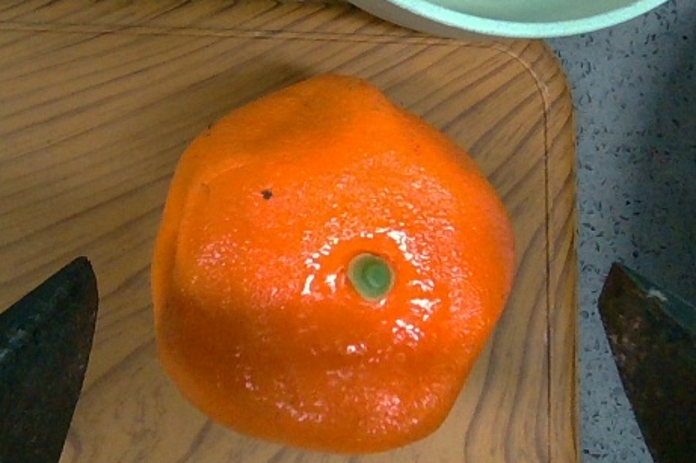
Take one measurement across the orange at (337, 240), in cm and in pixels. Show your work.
Physical size ~ 6.3 cm
Edges: (237, 432), (406, 111)
Apparent size = sqrt((406 - 237)**2 + (432 - 111)**2) = 363 px
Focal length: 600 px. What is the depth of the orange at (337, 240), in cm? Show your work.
Depth = focal length * physical size / apparent size = 600 * 6.3 / 363 = 10.4 cm
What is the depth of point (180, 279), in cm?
10.0
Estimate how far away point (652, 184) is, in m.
0.184
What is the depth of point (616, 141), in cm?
18.3
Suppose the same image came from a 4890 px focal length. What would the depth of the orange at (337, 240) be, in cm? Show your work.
Depth = focal length * physical size / apparent size = 4890 * 6.3 / 363 = 84.9 cm
